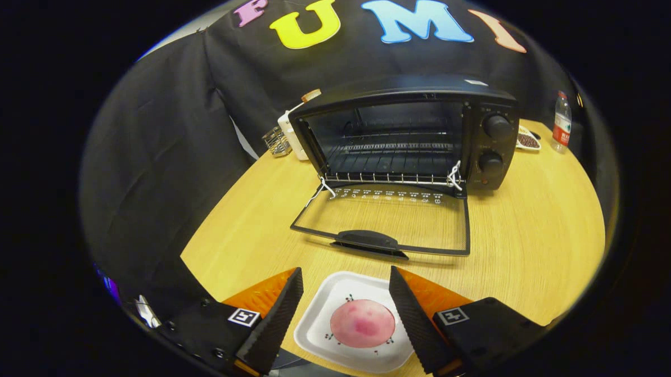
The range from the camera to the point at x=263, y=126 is 86 cm.
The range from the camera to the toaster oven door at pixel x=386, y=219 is 27 cm.
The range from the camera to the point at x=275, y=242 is 31 cm.
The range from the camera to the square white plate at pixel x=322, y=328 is 15 cm.
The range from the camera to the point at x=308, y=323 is 16 cm.
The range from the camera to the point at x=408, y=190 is 30 cm.
